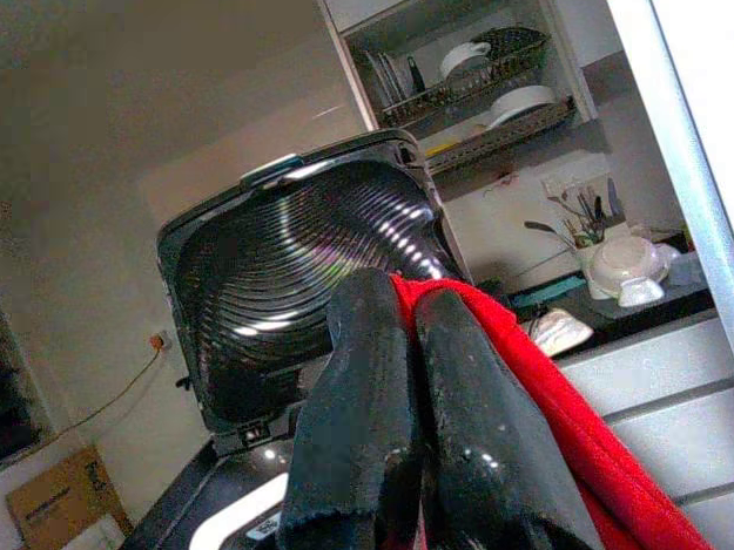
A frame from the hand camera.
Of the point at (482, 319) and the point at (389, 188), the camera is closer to the point at (482, 319).
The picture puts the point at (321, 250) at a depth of 75 centimeters.
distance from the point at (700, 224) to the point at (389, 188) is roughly 51 centimeters
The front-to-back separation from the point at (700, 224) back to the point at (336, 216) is 49 centimeters.
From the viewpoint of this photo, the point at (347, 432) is 6 centimeters away.
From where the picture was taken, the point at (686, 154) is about 25 centimeters away.
